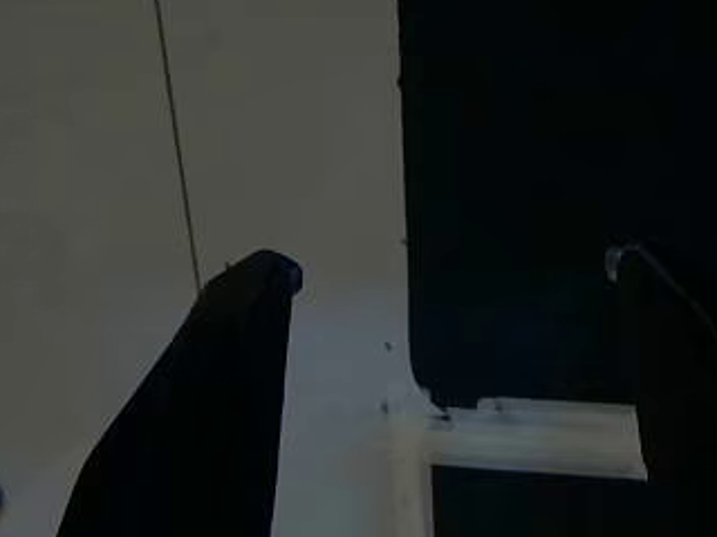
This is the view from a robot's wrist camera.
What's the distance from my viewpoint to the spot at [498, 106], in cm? 45 cm
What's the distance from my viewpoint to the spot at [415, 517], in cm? 61 cm
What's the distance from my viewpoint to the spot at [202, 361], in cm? 8 cm
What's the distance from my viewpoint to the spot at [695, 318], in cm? 9 cm
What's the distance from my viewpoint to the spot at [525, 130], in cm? 45 cm
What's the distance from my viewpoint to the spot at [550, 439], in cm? 54 cm
